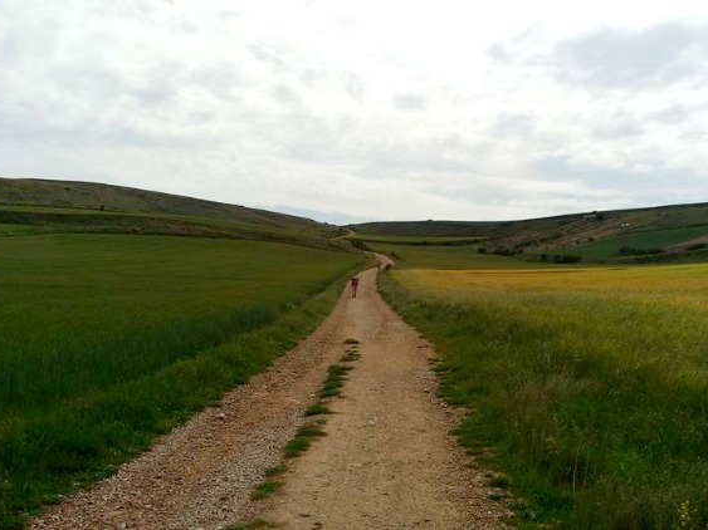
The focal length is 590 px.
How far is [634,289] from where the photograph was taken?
3370cm

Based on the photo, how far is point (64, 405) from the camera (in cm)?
1024

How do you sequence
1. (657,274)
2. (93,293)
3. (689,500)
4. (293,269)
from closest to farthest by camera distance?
(689,500) < (93,293) < (657,274) < (293,269)

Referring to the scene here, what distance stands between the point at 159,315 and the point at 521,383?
48.8ft

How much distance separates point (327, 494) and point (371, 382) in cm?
716

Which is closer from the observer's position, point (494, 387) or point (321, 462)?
point (321, 462)

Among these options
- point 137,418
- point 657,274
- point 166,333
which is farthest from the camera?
point 657,274

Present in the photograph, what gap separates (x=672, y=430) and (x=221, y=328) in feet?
48.6

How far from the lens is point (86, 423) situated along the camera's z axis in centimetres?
938

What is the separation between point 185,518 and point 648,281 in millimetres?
40985

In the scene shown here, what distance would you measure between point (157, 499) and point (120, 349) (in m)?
8.07

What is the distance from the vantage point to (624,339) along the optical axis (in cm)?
1407

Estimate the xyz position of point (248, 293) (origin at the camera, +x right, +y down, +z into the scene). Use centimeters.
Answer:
(-588, 159, 3340)

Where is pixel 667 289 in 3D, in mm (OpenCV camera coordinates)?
(17838, 1405, 32294)

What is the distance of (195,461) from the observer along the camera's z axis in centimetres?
882

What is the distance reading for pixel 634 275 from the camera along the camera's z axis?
50.4m

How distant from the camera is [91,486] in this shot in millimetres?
7746

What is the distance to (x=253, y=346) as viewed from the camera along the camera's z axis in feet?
59.9

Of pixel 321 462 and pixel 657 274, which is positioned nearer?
pixel 321 462

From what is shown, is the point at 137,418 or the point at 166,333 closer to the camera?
the point at 137,418

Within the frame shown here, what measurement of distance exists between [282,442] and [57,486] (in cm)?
321

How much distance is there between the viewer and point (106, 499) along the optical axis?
7.36m

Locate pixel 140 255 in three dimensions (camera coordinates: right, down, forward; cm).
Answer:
(-2303, -101, 6534)
